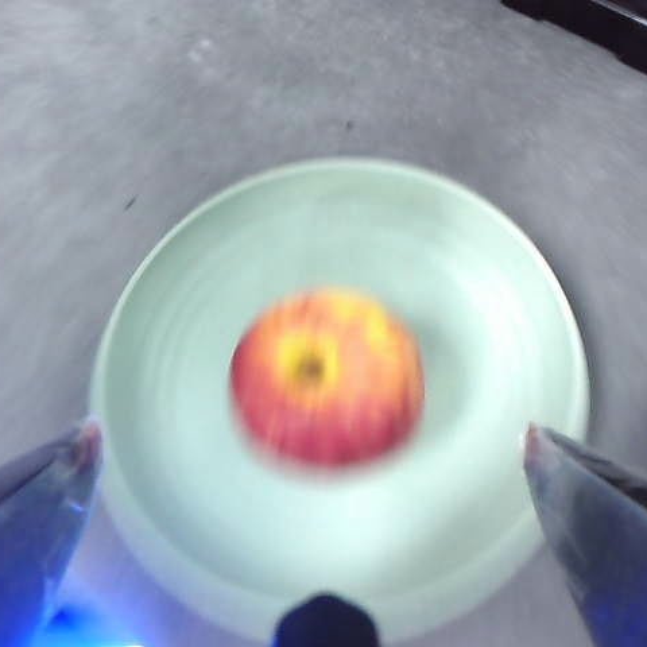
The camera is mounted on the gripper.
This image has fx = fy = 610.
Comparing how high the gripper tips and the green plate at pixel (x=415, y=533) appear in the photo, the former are higher.
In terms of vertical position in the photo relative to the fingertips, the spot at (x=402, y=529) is further down.
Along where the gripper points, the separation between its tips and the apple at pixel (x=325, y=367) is 7 centimetres.
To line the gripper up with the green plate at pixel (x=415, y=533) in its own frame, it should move 4 centimetres to the right and 9 centimetres down.
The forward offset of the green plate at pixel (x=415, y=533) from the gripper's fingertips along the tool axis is 8 centimetres.
